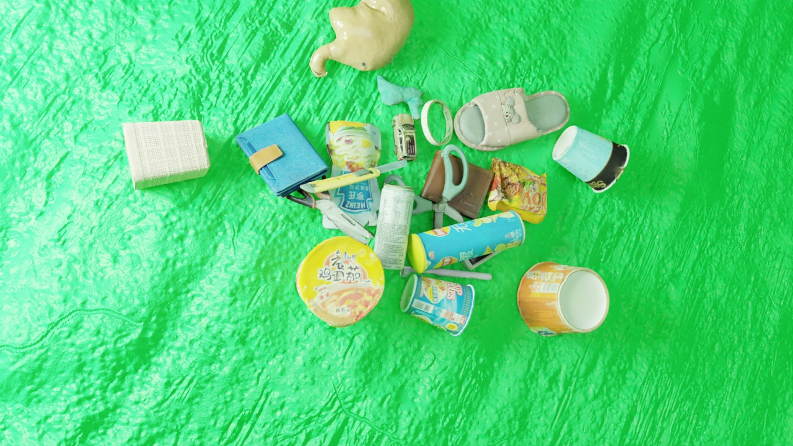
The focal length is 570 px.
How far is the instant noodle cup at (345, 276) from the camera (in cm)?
93.7
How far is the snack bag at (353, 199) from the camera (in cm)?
100.5
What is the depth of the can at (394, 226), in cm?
99.5
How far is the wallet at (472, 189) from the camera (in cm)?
107.9
